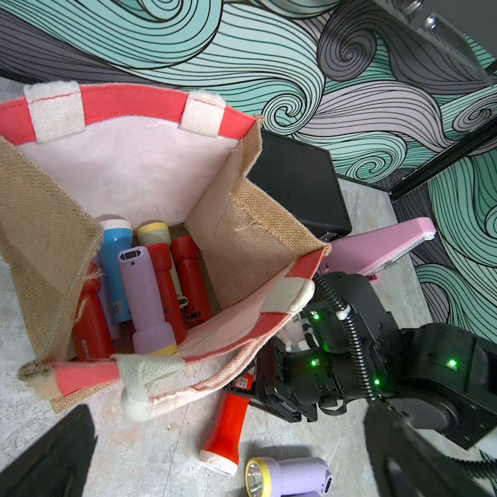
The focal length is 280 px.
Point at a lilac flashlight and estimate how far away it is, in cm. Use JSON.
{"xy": [293, 477], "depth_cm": 36.6}
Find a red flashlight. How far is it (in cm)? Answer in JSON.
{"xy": [185, 251], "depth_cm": 40.7}
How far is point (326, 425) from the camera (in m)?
0.454
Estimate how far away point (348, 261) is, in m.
0.535
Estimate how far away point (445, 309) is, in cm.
74.1
